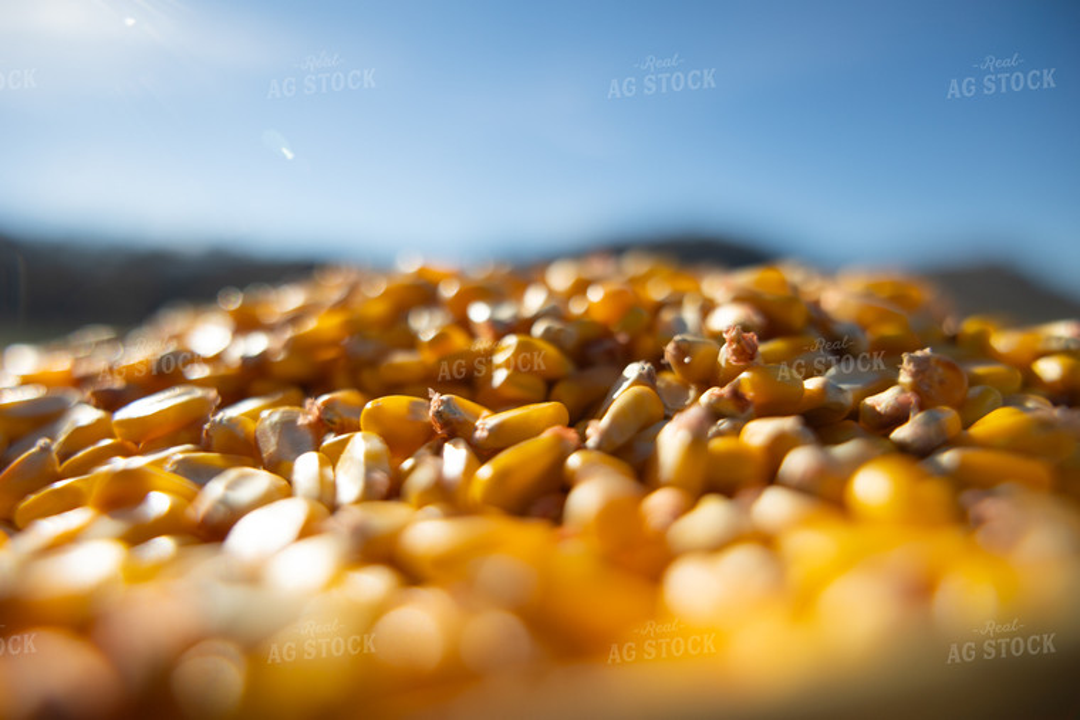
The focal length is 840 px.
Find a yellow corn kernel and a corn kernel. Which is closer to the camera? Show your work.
Yellow corn kernel: at (452, 544), depth: about 6.5 cm
Corn kernel: at (164, 412), depth: about 9.8 cm
Comparison: 6.5 < 9.8
Closer to the camera: yellow corn kernel
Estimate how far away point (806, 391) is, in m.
0.087
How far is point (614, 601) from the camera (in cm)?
6.2
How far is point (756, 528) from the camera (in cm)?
6.7
